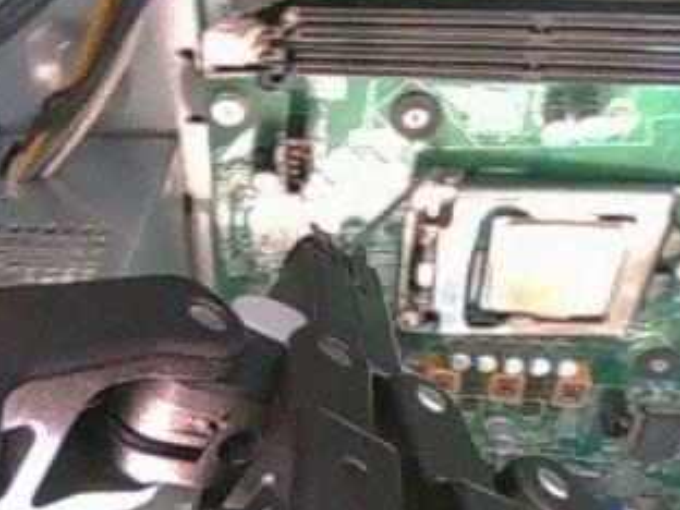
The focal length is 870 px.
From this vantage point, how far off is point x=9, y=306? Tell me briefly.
The depth of point x=9, y=306 is 0.093m.
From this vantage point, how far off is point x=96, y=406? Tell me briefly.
The depth of point x=96, y=406 is 0.110m.
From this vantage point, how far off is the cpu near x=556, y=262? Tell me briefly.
The depth of the cpu near x=556, y=262 is 0.228m.
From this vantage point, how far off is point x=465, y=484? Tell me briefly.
The depth of point x=465, y=484 is 0.102m.
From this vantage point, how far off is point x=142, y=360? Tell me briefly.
The depth of point x=142, y=360 is 0.100m.
